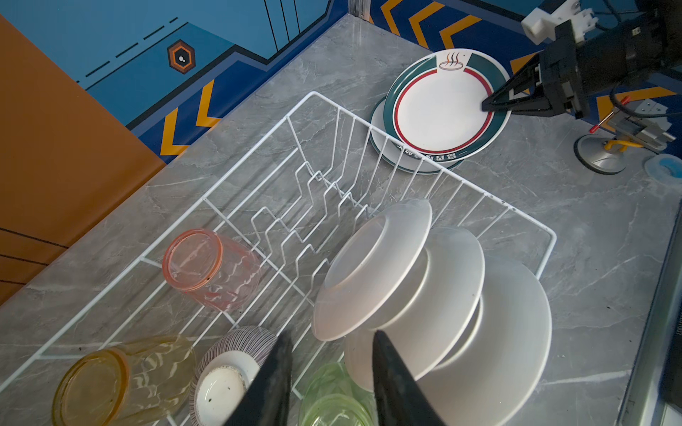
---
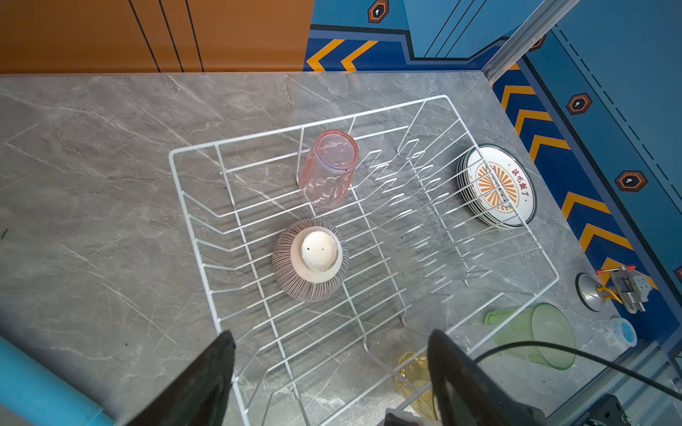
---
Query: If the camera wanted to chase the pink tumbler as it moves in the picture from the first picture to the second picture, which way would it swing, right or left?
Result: right
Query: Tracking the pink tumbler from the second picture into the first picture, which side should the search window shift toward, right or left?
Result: left
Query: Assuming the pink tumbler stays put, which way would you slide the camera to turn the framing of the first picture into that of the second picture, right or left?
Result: left
